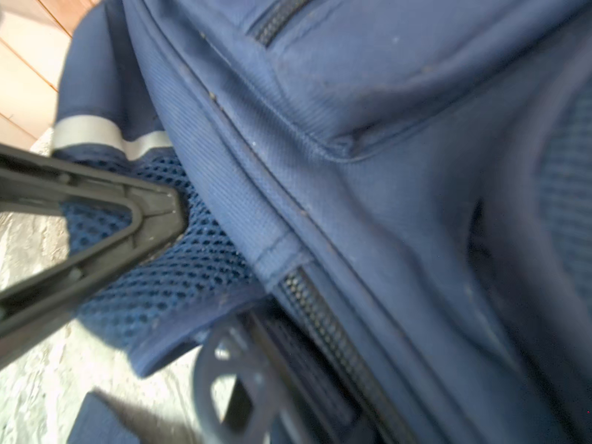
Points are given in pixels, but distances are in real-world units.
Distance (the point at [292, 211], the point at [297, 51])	4.1 centimetres.
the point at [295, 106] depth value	6.5 centimetres.
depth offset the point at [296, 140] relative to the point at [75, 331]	-8.5 centimetres.
